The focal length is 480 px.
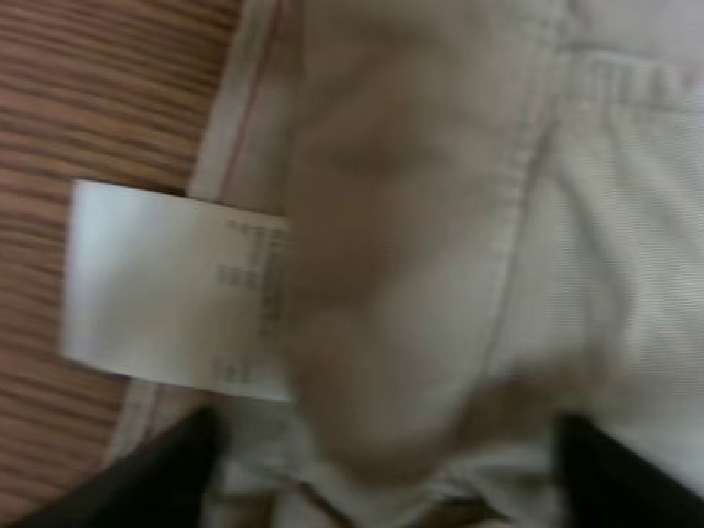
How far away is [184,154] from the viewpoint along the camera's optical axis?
0.10 m

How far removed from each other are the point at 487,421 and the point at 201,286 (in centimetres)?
6.5

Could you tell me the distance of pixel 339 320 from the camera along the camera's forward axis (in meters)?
0.09

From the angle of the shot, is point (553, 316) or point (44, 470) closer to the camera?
point (553, 316)

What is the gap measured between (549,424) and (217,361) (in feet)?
0.23

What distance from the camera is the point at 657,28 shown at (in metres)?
0.08

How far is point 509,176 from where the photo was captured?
3.40 inches

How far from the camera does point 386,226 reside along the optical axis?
0.09 metres

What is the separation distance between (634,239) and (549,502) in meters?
0.06

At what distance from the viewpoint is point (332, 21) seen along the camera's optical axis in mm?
89

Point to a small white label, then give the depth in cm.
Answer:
(175,286), 10.3 cm

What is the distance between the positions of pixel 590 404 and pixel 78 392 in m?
0.11

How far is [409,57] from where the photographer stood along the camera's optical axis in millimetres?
88

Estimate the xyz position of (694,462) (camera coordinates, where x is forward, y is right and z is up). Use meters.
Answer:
(0.096, 0.074, -0.043)

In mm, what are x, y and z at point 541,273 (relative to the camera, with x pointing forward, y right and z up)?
(88, 36, -2)

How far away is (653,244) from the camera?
0.282ft
